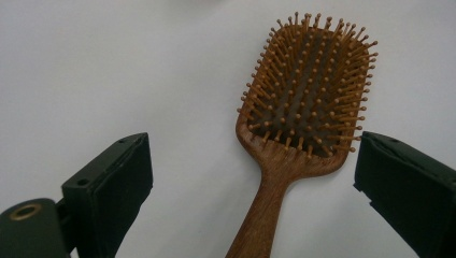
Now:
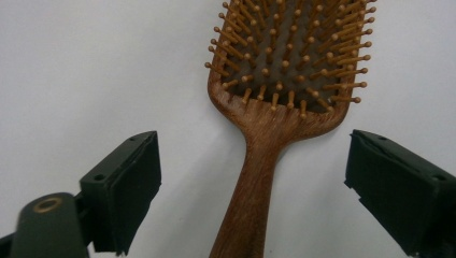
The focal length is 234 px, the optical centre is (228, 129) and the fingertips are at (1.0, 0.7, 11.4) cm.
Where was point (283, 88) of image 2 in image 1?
[295, 134]
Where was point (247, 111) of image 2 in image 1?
[265, 148]
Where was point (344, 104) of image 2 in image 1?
[343, 153]
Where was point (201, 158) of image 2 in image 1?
[223, 183]
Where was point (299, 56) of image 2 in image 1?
[309, 111]
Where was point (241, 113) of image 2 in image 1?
[260, 150]
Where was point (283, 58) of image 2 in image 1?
[297, 112]
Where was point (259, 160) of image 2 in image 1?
[271, 189]
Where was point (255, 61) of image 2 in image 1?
[275, 112]
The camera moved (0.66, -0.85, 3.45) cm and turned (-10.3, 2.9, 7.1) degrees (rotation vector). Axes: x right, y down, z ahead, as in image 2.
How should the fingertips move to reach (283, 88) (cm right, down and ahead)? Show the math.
Same point in image 1: (295, 134)
Lens distortion: small
Corrected for the turn = (295, 134) rotated by (10.3, -2.9, -7.1) degrees = (281, 84)
Disparity in y = 84 − 88 = -4 px, too small to triangulate
Depth by eye ≈ 12.5 cm
Right of the camera = (x − centre x) × depth ÷ focal length = (283 − 228) × 12.5 ÷ 234 = 2.9 cm
Down from the camera = (y − centre y) × depth ÷ focal length = (88 − 129) × 12.5 ÷ 234 = -2.2 cm
Offset = (right, down, depth) − fingertips = (2.9, -2.2, 12.5) − (1.0, 0.7, 11.4) = (1.9, -2.9, 1.1) cm
Between the fingers? no
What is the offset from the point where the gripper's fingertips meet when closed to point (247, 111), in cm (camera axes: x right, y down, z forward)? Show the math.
Same point in image 1: (265, 148)
Lens distortion: small
Corrected for the turn = (265, 148) rotated by (10.3, -2.9, -7.1) degrees = (252, 102)
Disparity in y = 102 − 111 = -9 px, too small to triangulate
Depth by eye ≈ 12.9 cm
Right of the camera = (x − centre x) × depth ÷ focal length = (247 − 228) × 12.9 ÷ 234 = 1.0 cm
Down from the camera = (y − centre y) × depth ÷ focal length = (111 − 129) × 12.9 ÷ 234 = -1.0 cm
Offset = (right, down, depth) − fingertips = (1.0, -1.0, 12.9) − (1.0, 0.7, 11.4) = (0.0, -1.7, 1.5) cm
Between the fingers? no
